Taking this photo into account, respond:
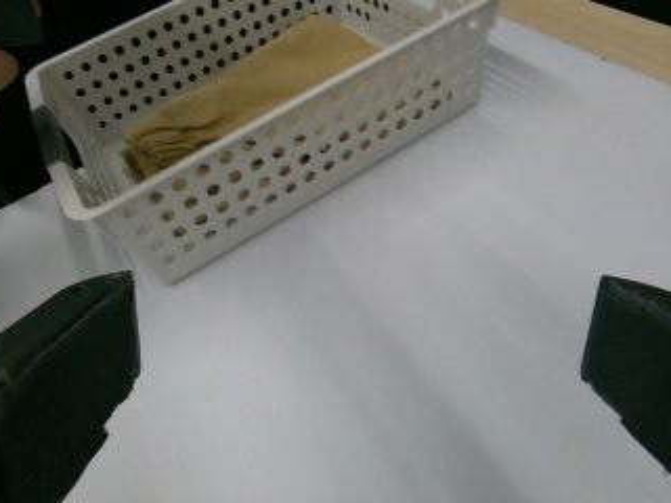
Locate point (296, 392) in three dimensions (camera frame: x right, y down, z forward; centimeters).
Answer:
(-2.1, 7.4, 23.9)

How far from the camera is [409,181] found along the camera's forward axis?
31.6 cm

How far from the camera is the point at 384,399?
0.229m

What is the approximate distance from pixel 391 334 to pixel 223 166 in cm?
13.1

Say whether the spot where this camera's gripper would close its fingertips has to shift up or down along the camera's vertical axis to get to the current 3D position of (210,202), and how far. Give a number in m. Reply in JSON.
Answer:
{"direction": "up", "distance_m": 0.036}

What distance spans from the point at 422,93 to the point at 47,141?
24.4 centimetres

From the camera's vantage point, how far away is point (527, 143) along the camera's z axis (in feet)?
1.039

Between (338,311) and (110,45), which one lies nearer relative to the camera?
(338,311)

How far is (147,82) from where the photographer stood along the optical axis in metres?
0.388

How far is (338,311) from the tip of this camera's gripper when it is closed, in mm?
154

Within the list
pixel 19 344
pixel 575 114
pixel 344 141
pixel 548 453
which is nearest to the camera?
pixel 19 344

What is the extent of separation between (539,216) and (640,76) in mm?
153

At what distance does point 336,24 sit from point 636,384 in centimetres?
40.7

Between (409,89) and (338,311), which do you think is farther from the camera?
(409,89)

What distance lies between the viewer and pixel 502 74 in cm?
36.8

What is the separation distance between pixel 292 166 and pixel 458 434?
0.176 meters

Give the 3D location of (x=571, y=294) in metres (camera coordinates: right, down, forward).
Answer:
(0.124, 0.023, 0.245)

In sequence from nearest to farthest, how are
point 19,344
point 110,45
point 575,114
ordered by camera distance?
point 19,344 < point 575,114 < point 110,45

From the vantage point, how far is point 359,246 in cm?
29.0

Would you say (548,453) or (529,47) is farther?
(529,47)

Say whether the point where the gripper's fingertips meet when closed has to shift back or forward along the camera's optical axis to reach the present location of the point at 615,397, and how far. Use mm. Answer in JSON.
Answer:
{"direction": "back", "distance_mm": 32}

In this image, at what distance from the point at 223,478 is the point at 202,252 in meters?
0.134

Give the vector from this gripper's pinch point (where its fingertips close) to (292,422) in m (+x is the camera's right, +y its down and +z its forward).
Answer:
(-0.025, 0.080, 0.117)

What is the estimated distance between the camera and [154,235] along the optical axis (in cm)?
25.9

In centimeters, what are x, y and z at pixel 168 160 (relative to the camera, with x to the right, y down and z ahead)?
(-12.4, -6.8, 33.3)

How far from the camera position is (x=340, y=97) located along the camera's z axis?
271 mm

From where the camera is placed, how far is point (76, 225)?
34.9 centimetres
